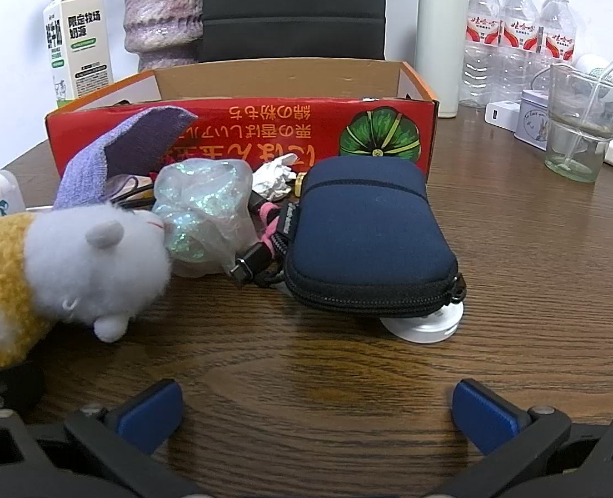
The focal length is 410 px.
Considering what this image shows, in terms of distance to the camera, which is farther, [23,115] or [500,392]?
[23,115]

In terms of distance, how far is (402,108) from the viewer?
27.2 cm

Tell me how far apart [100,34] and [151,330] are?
516 mm

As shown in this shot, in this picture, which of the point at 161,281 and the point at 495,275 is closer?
the point at 161,281

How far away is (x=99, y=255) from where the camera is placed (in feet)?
0.488

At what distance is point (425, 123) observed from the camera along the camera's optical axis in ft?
0.905

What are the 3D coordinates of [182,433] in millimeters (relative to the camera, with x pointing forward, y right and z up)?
(140, -47, -69)

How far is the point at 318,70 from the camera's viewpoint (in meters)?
0.473

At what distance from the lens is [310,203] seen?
0.623 feet

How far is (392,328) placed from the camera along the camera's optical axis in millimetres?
182

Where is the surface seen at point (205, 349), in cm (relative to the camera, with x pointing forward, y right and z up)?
(17.7, -4.5, -4.4)

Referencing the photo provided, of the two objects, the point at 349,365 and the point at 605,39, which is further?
the point at 605,39

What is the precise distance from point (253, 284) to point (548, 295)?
0.165m

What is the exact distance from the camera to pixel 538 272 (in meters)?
0.223

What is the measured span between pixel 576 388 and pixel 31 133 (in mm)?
1038

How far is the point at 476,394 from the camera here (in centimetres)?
11.3

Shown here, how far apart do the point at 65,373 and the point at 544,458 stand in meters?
0.188

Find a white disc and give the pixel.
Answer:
[423,324]
